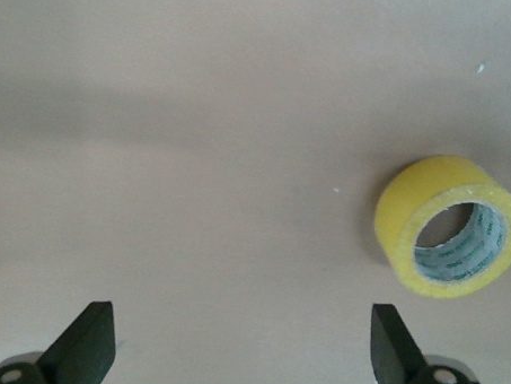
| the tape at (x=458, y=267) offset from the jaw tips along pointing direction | 20.7 centimeters |
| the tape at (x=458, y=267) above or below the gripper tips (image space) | above |
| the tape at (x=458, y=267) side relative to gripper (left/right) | right |
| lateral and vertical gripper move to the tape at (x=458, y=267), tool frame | right 17.2 centimeters, down 4.4 centimeters |
